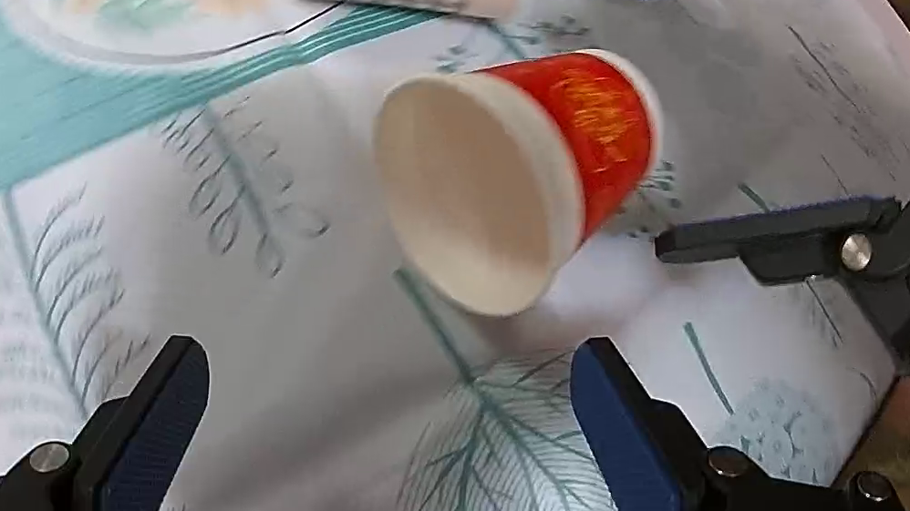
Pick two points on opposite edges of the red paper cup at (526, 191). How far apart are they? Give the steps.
Physical span ≈ 5.9 cm
Endpoints: (507, 65), (542, 293)
Apparent span = √((542 - 507)² + (293 - 65)²) = 231 px
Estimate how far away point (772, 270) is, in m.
0.101
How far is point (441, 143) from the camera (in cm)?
14.2
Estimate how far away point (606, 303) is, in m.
0.184
